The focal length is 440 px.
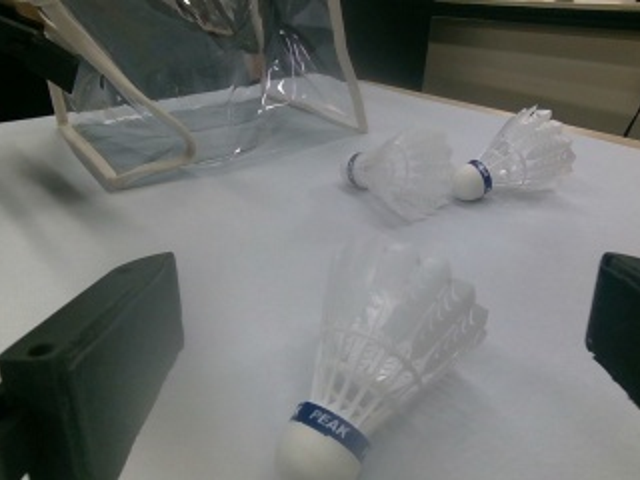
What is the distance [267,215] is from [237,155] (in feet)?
0.41

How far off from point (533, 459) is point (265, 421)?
92 millimetres

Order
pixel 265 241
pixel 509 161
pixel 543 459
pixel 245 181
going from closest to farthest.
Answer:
pixel 543 459 → pixel 265 241 → pixel 509 161 → pixel 245 181

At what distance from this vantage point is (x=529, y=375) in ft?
0.55

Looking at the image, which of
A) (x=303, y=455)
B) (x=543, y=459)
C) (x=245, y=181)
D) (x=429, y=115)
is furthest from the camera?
(x=429, y=115)

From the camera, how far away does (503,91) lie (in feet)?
5.17

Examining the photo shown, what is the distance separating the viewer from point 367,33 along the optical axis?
1.05 meters

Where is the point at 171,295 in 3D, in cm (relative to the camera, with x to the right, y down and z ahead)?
(-2.5, 0.9, 7.6)

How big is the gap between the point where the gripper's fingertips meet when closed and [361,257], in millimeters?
38

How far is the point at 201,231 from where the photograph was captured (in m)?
0.28

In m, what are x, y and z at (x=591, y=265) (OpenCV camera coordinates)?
(0.149, 0.014, 0.230)

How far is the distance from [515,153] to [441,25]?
5.379ft

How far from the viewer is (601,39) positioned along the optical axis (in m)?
1.28

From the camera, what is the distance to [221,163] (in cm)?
37.9

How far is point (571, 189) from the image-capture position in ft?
1.03

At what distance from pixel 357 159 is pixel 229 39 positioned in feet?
0.57

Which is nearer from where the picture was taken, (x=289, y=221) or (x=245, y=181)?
(x=289, y=221)

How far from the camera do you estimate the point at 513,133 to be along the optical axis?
0.30 m

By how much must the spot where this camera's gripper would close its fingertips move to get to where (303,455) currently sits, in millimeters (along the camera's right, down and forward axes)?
(-19, 52, 7)

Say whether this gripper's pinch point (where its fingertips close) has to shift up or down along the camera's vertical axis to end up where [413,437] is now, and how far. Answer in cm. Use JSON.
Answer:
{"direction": "down", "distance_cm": 6.2}

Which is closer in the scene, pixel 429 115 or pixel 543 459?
pixel 543 459

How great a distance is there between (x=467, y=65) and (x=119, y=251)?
5.580 ft

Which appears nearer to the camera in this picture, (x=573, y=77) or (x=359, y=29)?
(x=359, y=29)

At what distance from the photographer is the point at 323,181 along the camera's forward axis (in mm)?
342

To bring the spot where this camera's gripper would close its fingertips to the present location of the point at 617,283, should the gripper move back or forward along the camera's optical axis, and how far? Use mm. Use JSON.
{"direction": "back", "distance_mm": 31}

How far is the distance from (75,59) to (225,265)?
18.4 centimetres

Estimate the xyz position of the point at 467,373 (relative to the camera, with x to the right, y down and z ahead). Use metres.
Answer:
(0.059, 0.053, 0.171)
